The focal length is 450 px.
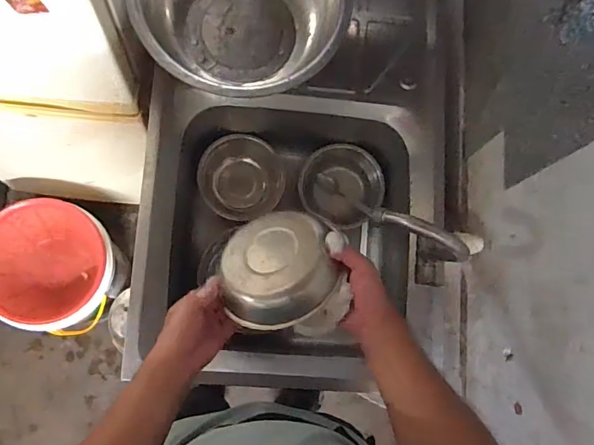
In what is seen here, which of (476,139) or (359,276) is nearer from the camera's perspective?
(359,276)

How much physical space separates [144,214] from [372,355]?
426 millimetres

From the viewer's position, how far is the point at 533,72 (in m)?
0.643

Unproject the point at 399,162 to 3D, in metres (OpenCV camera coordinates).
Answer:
(0.191, -0.107, 0.872)

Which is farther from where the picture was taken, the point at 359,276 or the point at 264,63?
the point at 264,63

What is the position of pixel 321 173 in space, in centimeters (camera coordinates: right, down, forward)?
(5.0, -9.8, 97.6)

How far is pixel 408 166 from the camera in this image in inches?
33.14

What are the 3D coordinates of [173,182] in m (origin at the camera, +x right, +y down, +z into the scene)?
(-0.211, -0.064, 0.772)

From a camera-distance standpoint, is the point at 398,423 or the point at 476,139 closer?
the point at 398,423

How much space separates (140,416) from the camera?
45.7 centimetres

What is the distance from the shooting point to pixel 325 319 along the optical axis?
0.555m

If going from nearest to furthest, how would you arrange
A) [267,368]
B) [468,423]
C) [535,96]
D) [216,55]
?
1. [468,423]
2. [535,96]
3. [267,368]
4. [216,55]

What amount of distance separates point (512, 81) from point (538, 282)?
30.5 cm

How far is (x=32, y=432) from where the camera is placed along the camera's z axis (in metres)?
1.305

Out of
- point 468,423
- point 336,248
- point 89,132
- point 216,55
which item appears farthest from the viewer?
point 89,132

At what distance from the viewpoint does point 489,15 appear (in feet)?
2.582

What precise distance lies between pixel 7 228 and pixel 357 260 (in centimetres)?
102.1

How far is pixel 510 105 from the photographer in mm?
687

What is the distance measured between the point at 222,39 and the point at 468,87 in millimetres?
444

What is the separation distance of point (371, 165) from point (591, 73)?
0.446 m

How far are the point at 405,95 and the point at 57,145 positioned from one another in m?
0.950

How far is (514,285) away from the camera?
613 millimetres

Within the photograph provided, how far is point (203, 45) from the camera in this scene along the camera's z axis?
2.695ft
